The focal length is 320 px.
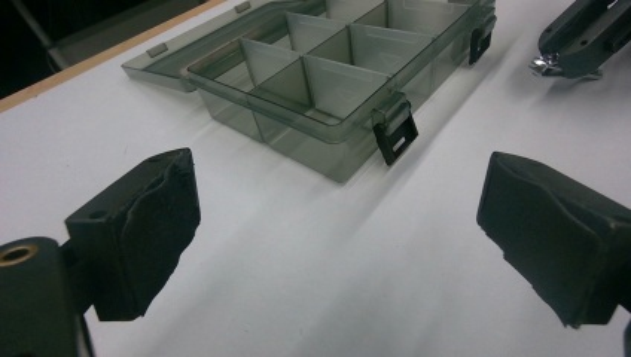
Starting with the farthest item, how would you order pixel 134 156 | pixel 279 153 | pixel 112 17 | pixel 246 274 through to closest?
pixel 112 17
pixel 134 156
pixel 279 153
pixel 246 274

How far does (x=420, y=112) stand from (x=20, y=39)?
1.700 m

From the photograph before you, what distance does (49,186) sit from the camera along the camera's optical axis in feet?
0.714

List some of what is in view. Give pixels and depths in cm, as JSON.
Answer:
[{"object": "box", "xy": [320, 149], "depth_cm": 16.9}]

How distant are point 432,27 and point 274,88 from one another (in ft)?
0.422

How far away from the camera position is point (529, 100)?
204 mm

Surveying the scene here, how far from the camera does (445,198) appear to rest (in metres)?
0.162

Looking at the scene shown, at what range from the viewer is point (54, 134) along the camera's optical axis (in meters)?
0.265

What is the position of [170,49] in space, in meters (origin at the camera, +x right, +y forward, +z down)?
(-0.151, 0.334, -0.134)

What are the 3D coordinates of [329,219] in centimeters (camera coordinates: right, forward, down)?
(0.7, 16.5, 2.1)

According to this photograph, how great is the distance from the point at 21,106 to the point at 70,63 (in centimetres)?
136.3

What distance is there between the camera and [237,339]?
13.0 centimetres

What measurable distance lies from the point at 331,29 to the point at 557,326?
8.55 inches

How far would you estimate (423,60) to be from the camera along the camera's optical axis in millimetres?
184

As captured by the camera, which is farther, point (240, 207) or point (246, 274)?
point (240, 207)

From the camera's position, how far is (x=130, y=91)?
297 millimetres

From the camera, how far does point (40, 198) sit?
211mm

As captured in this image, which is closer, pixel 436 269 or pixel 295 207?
pixel 436 269
